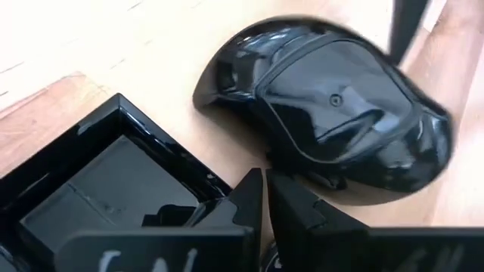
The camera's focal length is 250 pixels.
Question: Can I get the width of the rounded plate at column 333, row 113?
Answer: The breadth of the rounded plate at column 333, row 113 is about 5.4 centimetres.

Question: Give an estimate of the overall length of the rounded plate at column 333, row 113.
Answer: The actual length of the rounded plate at column 333, row 113 is close to 9.6 centimetres.

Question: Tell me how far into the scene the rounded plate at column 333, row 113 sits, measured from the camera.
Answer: The range from the camera to the rounded plate at column 333, row 113 is 8.6 centimetres.

